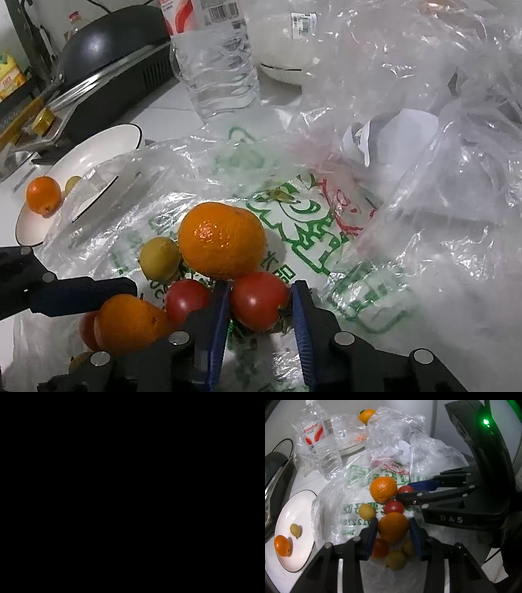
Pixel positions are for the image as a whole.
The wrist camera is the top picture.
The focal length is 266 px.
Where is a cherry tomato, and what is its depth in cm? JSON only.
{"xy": [259, 301], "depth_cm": 11.0}
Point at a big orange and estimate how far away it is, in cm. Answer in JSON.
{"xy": [221, 240], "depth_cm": 11.8}
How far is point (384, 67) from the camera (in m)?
0.112
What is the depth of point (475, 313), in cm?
8.0
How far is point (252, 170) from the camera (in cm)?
18.4
